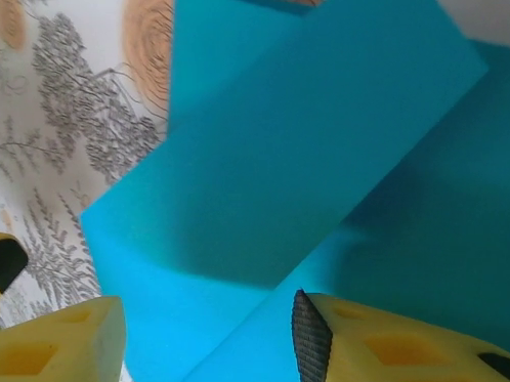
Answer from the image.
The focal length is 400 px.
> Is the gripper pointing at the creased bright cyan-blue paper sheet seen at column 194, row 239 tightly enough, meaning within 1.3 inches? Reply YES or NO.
YES
